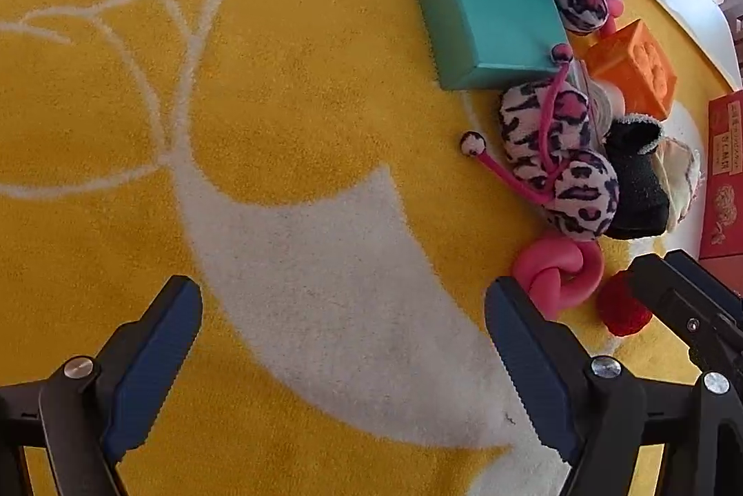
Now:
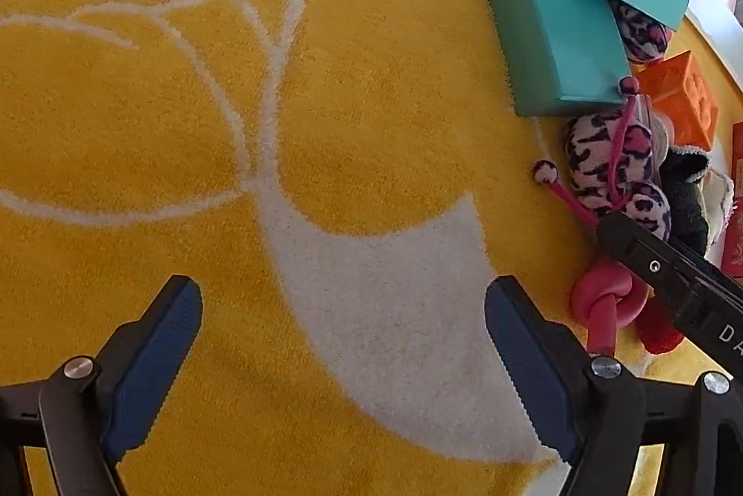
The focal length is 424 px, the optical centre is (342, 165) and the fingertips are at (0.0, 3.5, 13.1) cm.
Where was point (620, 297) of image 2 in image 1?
[570, 273]
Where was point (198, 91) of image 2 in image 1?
[123, 78]
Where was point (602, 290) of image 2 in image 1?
[543, 264]
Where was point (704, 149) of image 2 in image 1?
[656, 117]
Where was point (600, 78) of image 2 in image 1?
[532, 47]
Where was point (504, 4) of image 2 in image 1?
out of view
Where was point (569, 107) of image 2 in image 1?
[495, 76]
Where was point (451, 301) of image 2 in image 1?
[369, 273]
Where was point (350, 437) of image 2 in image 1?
[268, 407]
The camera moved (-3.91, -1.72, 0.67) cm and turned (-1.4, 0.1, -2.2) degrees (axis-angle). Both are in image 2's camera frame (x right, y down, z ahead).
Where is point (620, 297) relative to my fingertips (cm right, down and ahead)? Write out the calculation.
Match in image 1: (570, 273)
Lens distortion: too large to triangulate
Depth by eye ≈ 20.1 cm
Right of the camera ≈ 16.2 cm
Down from the camera ≈ 7.7 cm
From the fingertips = (right, down, depth) - fingertips = (16.2, 7.7, 20.1) - (0.0, 3.5, 13.1) = (16.2, 4.2, 7.0) cm
Between the fingers? no
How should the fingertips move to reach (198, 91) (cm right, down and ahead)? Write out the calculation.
Match in image 1: (123, 78)
Lens distortion: too large to triangulate
Depth by eye ≈ 16.1 cm
Right of the camera ≈ -5.8 cm
Down from the camera ≈ -3.0 cm
From the fingertips = (right, down, depth) - fingertips = (-5.8, -3.0, 16.1) - (0.0, 3.5, 13.1) = (-5.8, -6.5, 3.0) cm
Between the fingers? no
